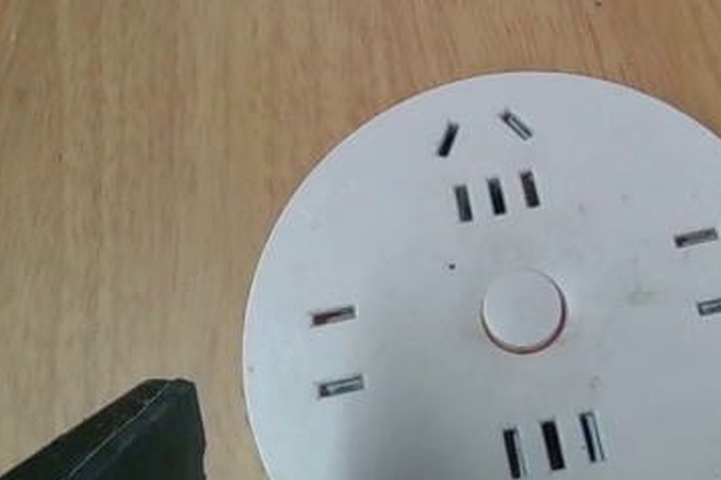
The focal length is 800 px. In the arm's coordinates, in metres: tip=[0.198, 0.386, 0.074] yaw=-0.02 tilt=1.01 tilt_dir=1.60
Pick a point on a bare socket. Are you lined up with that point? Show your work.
Bare socket: pixel (531, 331)
Spot straight below the gripper: (489, 474)
Gap right in the image ≈ 0.008 m
Gap up in the image ≈ 0.022 m
Image right, in the arm's axes = (cos(yaw), sin(yaw)) = (cos(-0.02), sin(-0.02)) = (1.000, -0.020)
Image up, in the arm's axes = (-sin(yaw), cos(yaw)) = (0.020, 1.000)
Move = gap right × image right + gap up × image up = 0.008 × (1.000, -0.020) + 0.022 × (0.020, 1.000) = (0.008, 0.022) m
Target = tip + move = (0.198, 0.386) + (0.008, 0.022) = (0.206, 0.408) m
Distance to move = √(0.008² + 0.022²) = 0.023 m
Lined up (within 0.02 m)? 0.023 ≥ 0.02, so no
